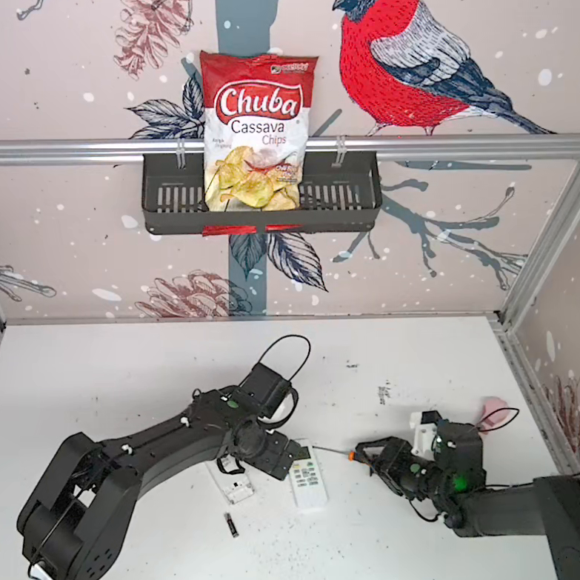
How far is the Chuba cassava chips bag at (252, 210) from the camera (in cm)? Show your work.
Endpoints: (205, 210), (300, 209)
True size ≈ 16.1 cm
Size in the image = √((300 − 205)² + (210 − 209)²) = 95 px
Focal length ≈ 540 px
Depth = focal length × true size ÷ size in the image = 540 × 16.1 ÷ 95 = 91.5 cm
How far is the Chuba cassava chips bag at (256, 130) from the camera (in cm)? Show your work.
Endpoints: (205, 130), (307, 130)
True size ≈ 16.3 cm
Size in the image = 307 − 205 = 102 px
Depth = focal length × true size ÷ size in the image = 540 × 16.3 ÷ 102 = 86.3 cm
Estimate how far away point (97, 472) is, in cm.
55.3
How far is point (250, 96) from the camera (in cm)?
83.2
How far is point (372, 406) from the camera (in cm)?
108.6
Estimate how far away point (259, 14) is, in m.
0.830
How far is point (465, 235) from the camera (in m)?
1.120
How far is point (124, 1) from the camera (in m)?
0.807
